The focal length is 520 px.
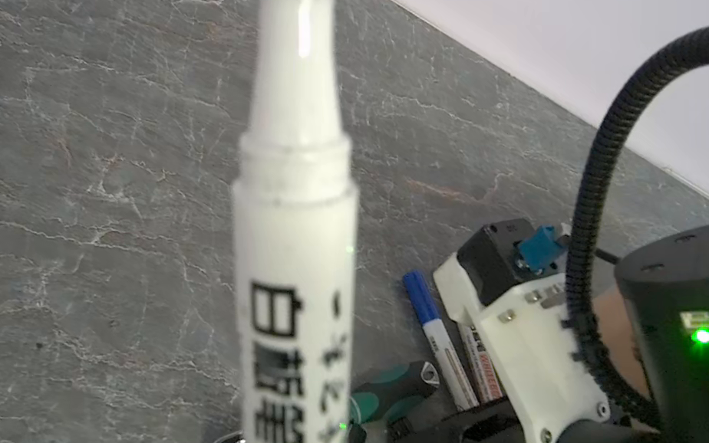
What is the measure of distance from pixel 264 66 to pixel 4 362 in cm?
25.7

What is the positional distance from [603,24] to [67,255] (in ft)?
1.70

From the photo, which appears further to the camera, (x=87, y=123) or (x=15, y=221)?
(x=87, y=123)

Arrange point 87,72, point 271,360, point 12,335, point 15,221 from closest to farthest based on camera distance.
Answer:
point 271,360 < point 12,335 < point 15,221 < point 87,72

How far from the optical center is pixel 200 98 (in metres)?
0.36

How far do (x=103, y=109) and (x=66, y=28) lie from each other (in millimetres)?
65

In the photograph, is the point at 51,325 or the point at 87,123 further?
the point at 87,123

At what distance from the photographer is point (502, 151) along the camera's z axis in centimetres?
50.0

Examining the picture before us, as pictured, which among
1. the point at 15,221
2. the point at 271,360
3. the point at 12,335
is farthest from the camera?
the point at 15,221

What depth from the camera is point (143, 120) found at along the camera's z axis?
33.1 cm

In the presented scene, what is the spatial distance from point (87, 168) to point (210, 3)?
7.03 inches

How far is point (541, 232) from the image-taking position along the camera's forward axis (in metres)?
0.24

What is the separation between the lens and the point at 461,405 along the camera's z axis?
1.130ft

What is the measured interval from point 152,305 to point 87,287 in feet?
0.12

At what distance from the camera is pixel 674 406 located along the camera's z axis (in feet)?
0.57

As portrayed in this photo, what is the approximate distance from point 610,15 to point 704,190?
0.24 metres

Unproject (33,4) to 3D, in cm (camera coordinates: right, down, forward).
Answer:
(-21.9, -13.8, 32.7)

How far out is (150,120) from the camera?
33.3cm

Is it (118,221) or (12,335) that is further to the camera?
(118,221)

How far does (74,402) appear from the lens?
0.24 meters

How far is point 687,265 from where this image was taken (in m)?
0.17

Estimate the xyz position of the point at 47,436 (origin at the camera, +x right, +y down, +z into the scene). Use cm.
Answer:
(-14.8, 9.7, 22.9)

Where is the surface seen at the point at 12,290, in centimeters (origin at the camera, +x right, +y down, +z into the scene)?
(-18.0, 3.4, 24.8)
